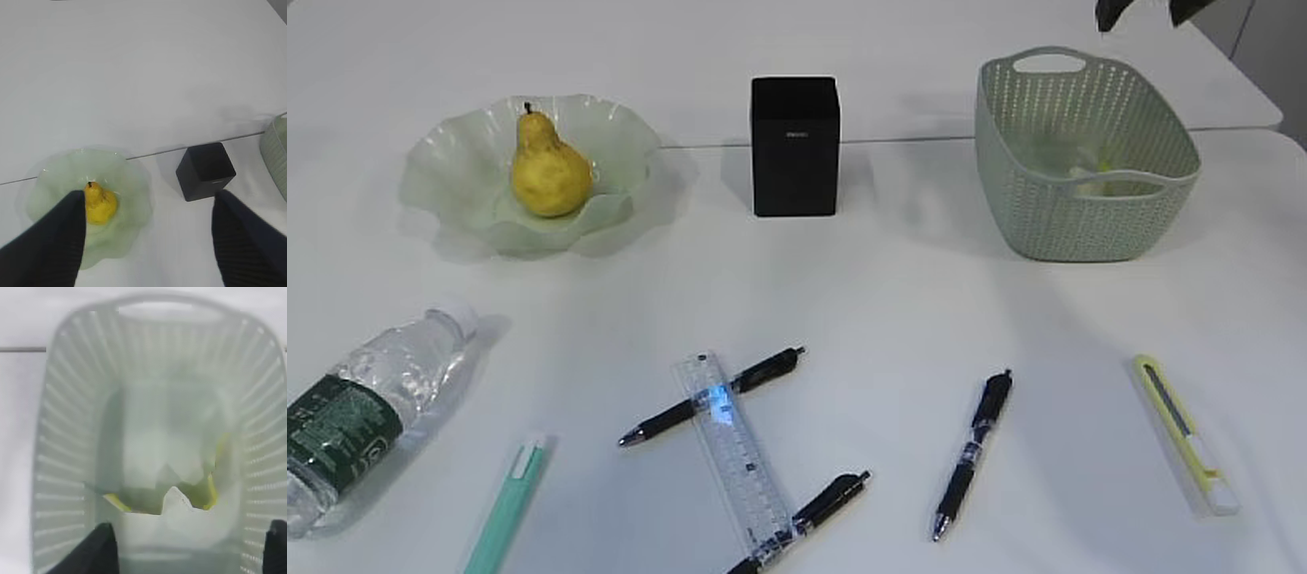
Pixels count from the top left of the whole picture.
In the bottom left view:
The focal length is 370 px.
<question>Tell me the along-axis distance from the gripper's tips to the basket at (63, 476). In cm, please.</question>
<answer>13.4</answer>
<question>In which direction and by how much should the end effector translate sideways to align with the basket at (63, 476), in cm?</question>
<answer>left 8.5</answer>
